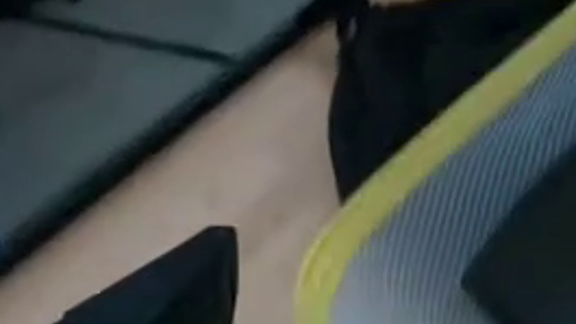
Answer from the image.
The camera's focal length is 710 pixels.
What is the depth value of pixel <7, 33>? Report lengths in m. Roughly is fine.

3.55 metres

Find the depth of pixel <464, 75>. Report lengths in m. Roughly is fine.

0.48 metres

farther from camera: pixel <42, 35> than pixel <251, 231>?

yep

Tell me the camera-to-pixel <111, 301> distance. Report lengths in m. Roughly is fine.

0.08 metres

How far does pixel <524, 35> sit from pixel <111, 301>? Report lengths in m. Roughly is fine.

0.47 metres

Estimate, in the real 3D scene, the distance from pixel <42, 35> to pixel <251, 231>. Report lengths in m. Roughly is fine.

3.17 metres

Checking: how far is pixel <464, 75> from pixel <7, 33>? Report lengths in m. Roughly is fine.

3.46 metres

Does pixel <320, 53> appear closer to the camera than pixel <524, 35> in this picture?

nope

